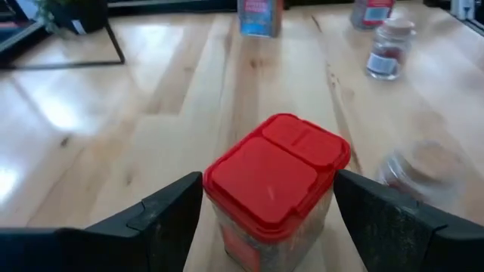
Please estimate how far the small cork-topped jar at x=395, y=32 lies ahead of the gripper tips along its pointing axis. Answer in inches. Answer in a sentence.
The forward distance from the fingertips along the approach axis to the small cork-topped jar at x=395, y=32 is 7.2 in.
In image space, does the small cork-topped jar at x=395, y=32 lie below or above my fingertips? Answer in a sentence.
In the photo, the small cork-topped jar at x=395, y=32 is above the fingertips.
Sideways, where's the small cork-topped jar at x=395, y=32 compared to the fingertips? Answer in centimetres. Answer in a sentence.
The lateral move that lines the hand up with the small cork-topped jar at x=395, y=32 is 15.1 cm to the right.
